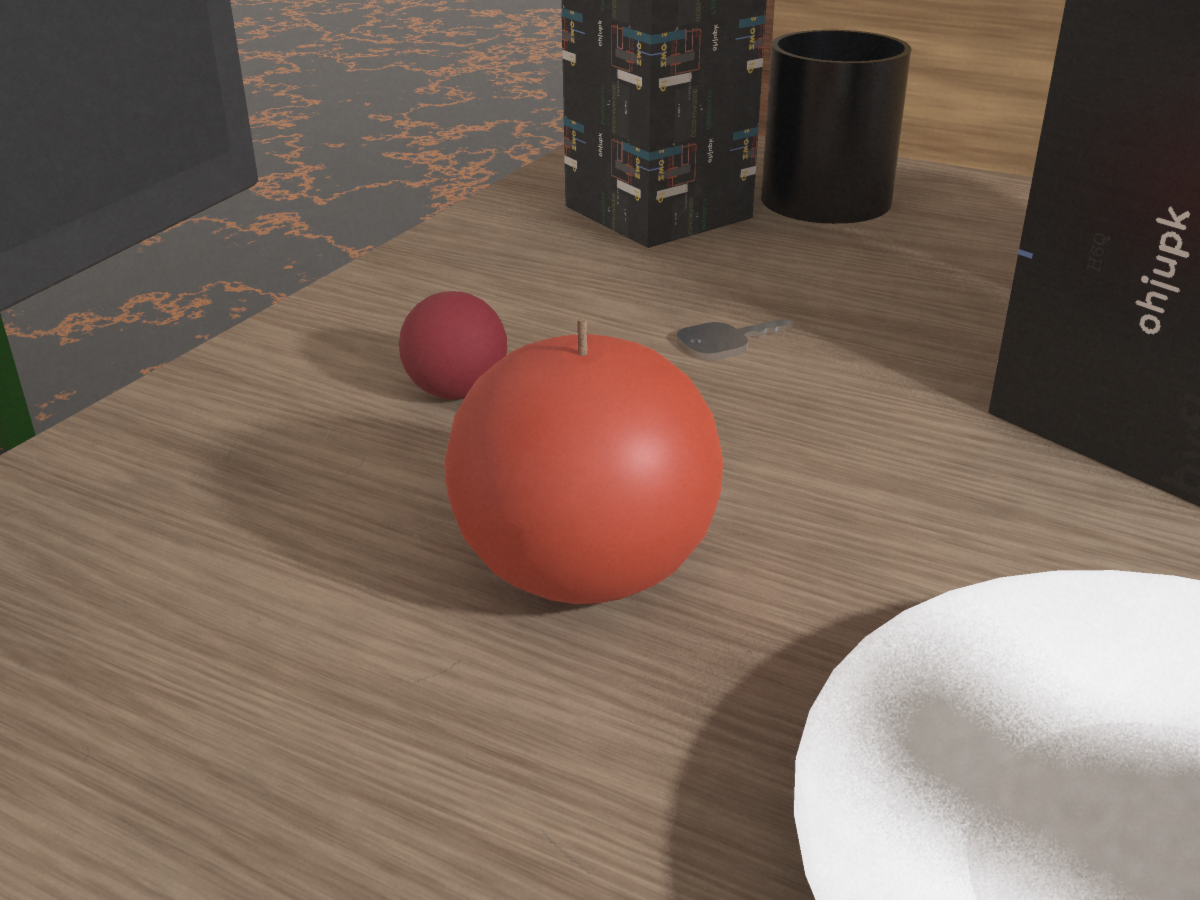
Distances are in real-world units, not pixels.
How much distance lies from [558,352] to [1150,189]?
0.622 feet

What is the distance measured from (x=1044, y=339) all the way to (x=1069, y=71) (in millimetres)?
89

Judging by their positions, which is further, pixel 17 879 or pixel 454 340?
pixel 454 340

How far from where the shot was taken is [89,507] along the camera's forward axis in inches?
15.59

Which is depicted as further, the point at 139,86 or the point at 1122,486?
the point at 1122,486

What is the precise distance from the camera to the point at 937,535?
1.249ft

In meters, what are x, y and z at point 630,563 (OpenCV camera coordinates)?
(0.008, 0.030, 0.320)

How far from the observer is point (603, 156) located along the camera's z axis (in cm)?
58.6

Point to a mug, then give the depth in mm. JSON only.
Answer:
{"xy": [834, 124], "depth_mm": 581}

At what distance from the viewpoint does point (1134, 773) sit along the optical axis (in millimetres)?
291

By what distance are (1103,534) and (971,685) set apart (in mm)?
104

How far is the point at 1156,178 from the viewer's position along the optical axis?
1.202 feet

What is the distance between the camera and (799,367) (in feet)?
1.56

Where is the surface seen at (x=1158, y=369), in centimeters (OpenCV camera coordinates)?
(17.8, -2.6, 38.7)

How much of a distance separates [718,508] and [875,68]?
0.28 m

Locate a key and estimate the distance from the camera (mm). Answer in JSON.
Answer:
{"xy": [723, 338], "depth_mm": 491}

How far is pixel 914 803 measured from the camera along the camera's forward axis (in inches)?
10.87

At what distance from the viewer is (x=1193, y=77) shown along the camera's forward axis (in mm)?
348

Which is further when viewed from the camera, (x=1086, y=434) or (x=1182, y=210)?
(x=1086, y=434)
